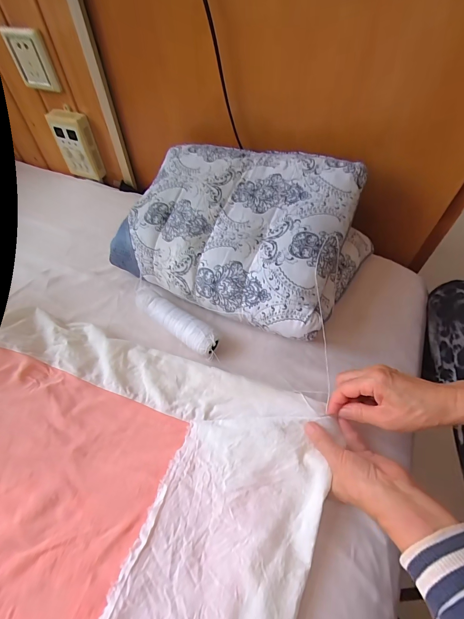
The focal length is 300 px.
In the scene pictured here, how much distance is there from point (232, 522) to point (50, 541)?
0.190m

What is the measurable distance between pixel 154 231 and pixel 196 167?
13.5 cm

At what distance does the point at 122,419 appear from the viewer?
1.186 feet

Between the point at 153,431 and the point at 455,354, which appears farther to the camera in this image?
the point at 455,354

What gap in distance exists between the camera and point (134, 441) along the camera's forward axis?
347 millimetres

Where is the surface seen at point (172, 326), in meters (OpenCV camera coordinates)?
(-0.087, 0.027, 0.430)

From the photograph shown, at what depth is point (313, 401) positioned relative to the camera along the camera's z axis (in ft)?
1.178

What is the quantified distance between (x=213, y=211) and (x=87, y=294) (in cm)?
25.0

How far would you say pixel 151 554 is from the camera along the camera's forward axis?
0.913ft

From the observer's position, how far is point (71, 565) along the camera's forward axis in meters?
0.272

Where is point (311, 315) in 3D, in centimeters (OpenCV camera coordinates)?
(9.6, 0.9, 36.7)

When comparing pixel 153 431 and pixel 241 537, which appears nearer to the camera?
pixel 241 537

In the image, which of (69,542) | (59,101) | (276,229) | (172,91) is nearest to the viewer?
(69,542)

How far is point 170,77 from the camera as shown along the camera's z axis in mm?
504

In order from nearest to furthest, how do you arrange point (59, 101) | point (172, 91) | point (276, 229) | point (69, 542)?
1. point (69, 542)
2. point (276, 229)
3. point (172, 91)
4. point (59, 101)

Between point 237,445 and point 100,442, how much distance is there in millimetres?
166

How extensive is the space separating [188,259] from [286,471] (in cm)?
29.6

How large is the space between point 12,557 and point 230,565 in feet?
0.727

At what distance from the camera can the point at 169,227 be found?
44.7cm

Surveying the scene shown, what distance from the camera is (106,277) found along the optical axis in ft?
1.691

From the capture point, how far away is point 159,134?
0.606 m

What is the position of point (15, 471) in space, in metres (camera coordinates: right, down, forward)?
(-0.249, 0.187, 0.316)

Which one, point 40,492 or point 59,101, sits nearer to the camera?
point 40,492
